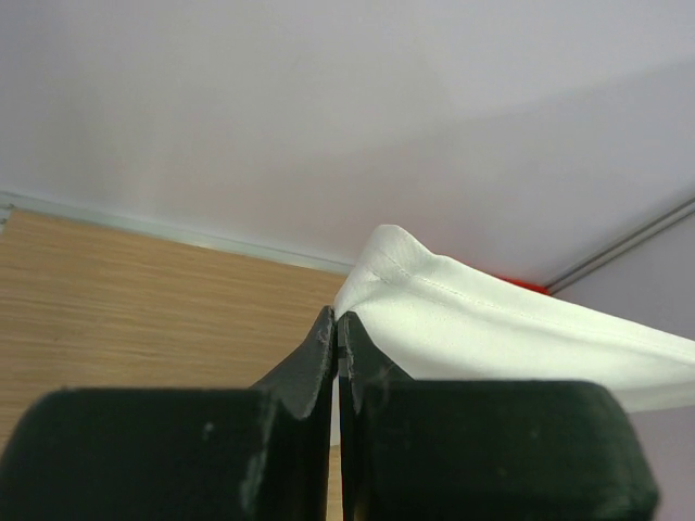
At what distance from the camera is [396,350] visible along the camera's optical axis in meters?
0.168

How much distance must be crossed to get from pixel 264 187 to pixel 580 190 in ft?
1.904

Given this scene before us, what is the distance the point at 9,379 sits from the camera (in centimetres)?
54.1

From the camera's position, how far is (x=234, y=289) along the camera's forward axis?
0.763 meters

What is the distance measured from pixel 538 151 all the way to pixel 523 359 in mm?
622

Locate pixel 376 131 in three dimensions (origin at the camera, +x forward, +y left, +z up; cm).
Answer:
(64.1, -4.2, 19.7)

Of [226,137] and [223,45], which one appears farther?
[226,137]

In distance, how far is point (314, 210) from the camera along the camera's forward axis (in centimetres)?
77.7

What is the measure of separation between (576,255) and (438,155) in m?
0.511

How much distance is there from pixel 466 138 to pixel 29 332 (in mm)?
692

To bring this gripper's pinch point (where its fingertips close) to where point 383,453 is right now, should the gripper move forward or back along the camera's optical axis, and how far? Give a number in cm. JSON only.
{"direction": "back", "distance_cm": 11.5}

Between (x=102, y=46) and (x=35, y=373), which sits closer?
(x=102, y=46)

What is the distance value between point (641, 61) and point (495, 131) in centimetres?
20.4

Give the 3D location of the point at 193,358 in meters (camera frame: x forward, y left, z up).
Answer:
(0.664, 0.242, -0.150)

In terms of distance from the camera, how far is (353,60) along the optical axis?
1.779 ft

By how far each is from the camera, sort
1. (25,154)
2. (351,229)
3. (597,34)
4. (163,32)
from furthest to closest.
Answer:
(351,229) → (25,154) → (597,34) → (163,32)

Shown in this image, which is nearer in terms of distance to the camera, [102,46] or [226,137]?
[102,46]

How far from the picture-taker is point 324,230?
828 millimetres

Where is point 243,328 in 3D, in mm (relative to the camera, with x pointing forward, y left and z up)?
(730, 179, -112)

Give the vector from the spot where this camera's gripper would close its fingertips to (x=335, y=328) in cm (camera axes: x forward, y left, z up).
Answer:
(-2.5, 0.1, -0.1)

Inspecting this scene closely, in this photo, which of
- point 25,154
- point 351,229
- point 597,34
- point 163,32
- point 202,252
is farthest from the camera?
point 351,229

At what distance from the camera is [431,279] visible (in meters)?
0.159

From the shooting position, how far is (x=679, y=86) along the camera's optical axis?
615 millimetres

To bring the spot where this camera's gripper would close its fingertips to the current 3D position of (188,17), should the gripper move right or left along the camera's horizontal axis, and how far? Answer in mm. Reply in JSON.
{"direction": "left", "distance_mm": 180}

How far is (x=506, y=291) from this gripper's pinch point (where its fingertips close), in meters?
0.066

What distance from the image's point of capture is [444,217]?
2.718 feet
